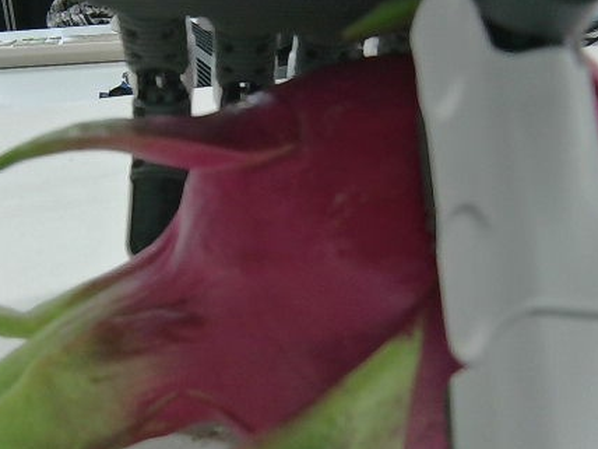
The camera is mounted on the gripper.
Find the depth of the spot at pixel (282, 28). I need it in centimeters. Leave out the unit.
9.6
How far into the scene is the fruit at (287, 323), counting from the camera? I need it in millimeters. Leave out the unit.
106
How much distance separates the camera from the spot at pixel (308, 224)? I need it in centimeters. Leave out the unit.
10.2
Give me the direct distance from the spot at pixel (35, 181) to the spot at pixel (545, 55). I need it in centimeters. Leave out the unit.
29.6
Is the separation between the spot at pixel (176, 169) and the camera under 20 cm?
yes
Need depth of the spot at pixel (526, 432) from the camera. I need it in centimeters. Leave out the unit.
7.0
